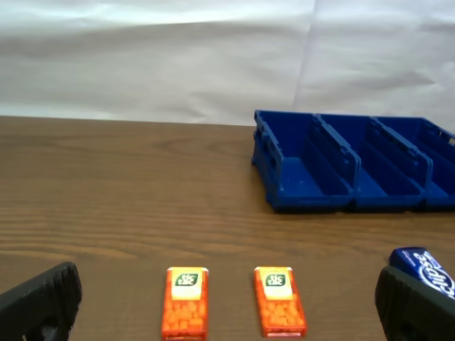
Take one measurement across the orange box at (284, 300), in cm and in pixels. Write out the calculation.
Physical size: about 3.9 cm
Edge pixels: (259, 305), (300, 298)
Size in pixels = sqrt((300 - 259)^2 + (305 - 298)^2) = 42 px
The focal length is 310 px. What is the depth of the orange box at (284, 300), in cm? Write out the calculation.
Distance from the camera = focal length * physical size / size in pixels = 310 * 3.9 / 42 = 28.8 cm
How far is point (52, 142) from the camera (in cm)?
50.2
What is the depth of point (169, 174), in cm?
45.3
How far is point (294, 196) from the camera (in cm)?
37.5
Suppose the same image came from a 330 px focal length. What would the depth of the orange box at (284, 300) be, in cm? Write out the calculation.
Distance from the camera = focal length * physical size / size in pixels = 330 * 3.9 / 42 = 30.6 cm
